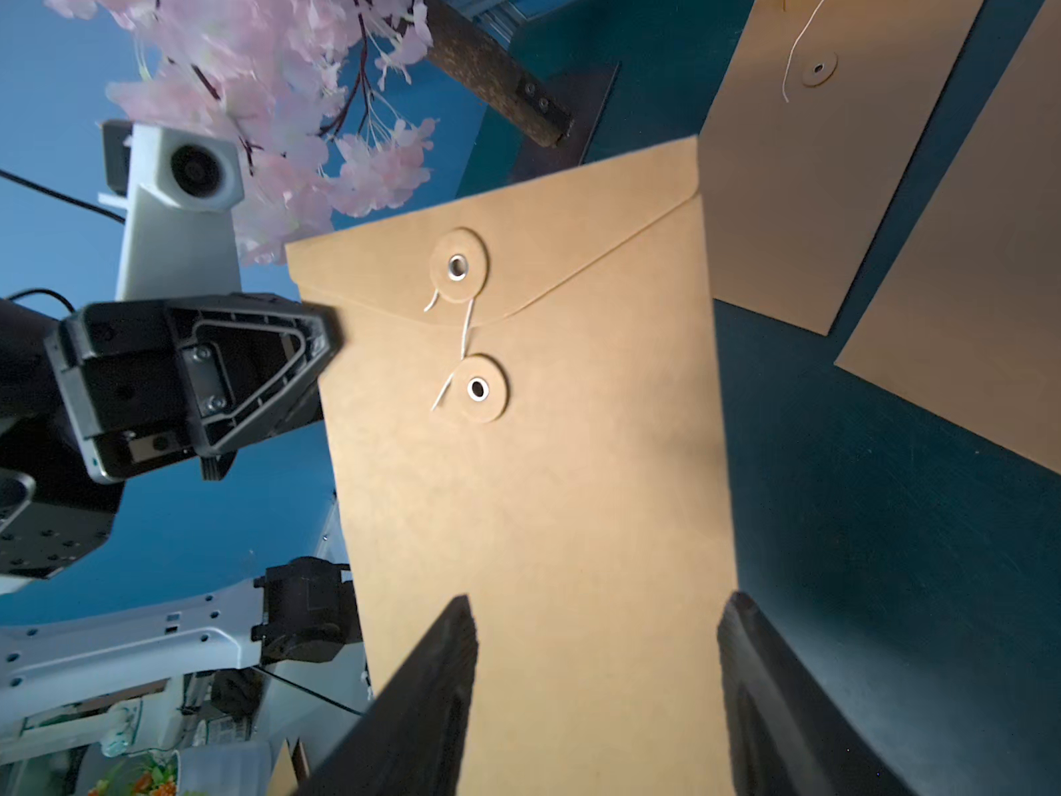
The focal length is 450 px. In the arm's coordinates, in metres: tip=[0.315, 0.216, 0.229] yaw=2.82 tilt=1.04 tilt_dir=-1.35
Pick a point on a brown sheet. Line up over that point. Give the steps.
Brown sheet: pixel (1044, 322)
Spot straight below the gripper: (854, 583)
Offset right in the image ≈ 0.106 m
Offset up in the image ≈ 0.113 m
Image right, in the arm's axes = (cos(yaw), sin(yaw)) = (cos(2.82), sin(2.82)) = (-0.949, 0.316)
Image up, in the arm's axes = (-sin(yaw), cos(yaw)) = (-0.316, -0.949)
Move = offset right · image right + offset up · image up = 0.106 · (-0.949, 0.316) + 0.113 · (-0.316, -0.949) = (-0.136, -0.074) m
Goal = tip + move = (0.315, 0.216) + (-0.136, -0.074) = (0.179, 0.142) m
Length of the move = √((-0.136)² + (-0.074)²) = 0.155 m
Lined up before the move (within 0.02 m)? 0.155 ≥ 0.02, so no
